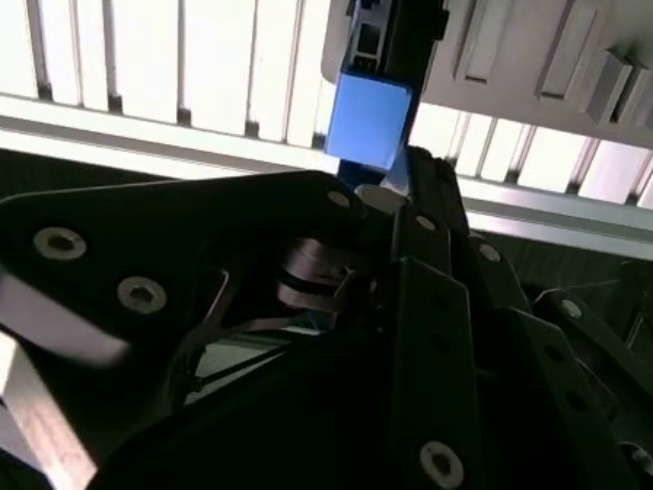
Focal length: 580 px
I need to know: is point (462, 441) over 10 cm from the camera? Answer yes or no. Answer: no
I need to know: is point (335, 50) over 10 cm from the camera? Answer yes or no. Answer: yes
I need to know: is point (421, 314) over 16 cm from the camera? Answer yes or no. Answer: no
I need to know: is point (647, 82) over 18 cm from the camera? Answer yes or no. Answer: yes
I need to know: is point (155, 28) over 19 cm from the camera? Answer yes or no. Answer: yes
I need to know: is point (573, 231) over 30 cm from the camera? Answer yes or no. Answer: yes
